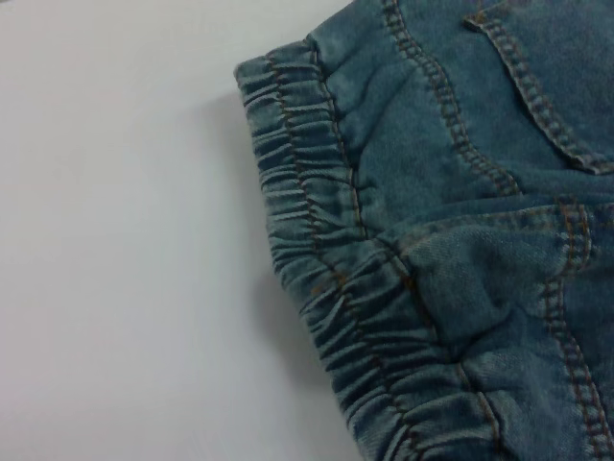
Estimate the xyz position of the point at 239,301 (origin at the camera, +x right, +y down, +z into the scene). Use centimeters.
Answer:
(-2.8, 3.1, 26.5)

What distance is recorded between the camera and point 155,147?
1.007 feet

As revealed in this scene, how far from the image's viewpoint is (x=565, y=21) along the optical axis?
30.7 centimetres

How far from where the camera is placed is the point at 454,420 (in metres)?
0.223

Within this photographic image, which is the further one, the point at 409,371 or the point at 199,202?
the point at 199,202

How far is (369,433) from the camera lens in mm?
227

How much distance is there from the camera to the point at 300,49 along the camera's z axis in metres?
0.300

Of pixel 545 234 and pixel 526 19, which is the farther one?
pixel 526 19

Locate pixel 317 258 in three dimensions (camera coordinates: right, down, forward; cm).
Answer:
(0.7, 1.2, 26.3)

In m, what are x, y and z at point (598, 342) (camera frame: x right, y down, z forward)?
(0.119, 0.044, 0.237)

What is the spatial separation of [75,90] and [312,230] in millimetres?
163

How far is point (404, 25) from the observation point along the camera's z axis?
30.8 centimetres

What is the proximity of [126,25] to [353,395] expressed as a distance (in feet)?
0.826

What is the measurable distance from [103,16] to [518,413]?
30.9 centimetres

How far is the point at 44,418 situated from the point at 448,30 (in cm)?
26.7

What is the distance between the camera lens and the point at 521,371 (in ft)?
0.747

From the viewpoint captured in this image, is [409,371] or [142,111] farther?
[142,111]

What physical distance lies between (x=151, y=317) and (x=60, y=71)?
6.44 inches

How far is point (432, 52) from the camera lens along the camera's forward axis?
301 millimetres

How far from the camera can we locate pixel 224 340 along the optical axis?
0.842 feet

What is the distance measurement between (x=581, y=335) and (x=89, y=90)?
0.903 ft
